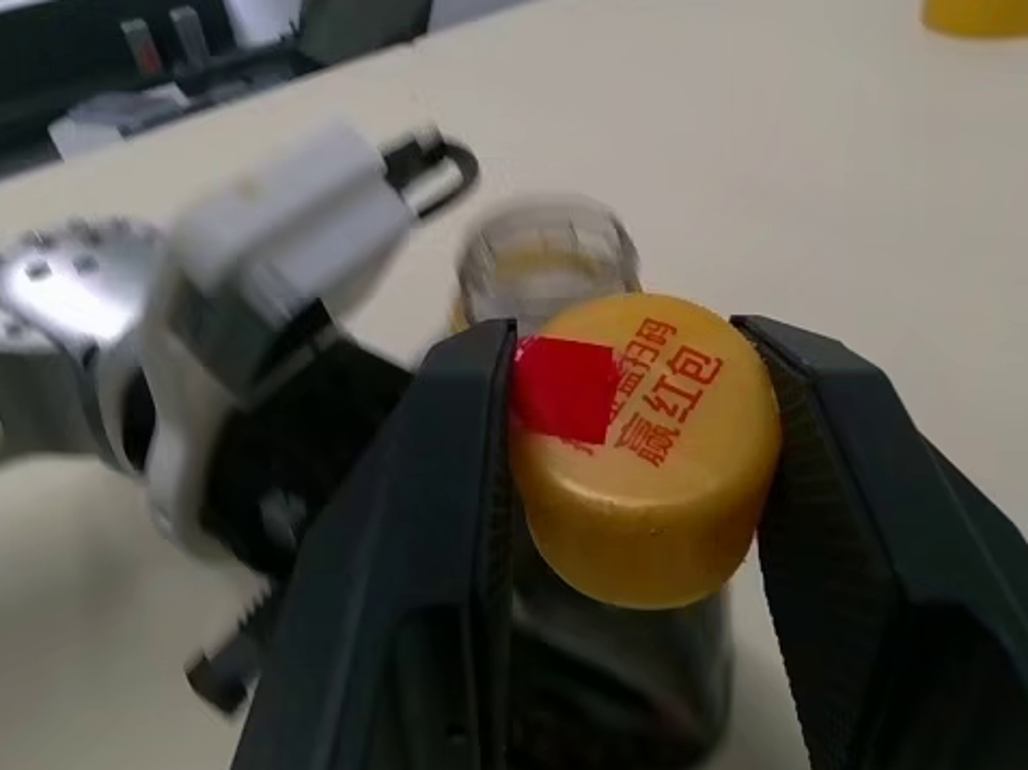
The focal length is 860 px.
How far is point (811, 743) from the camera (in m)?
0.076
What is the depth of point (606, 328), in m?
0.091
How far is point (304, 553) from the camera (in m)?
0.063
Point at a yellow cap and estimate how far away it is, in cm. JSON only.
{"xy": [645, 520], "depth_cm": 7.6}
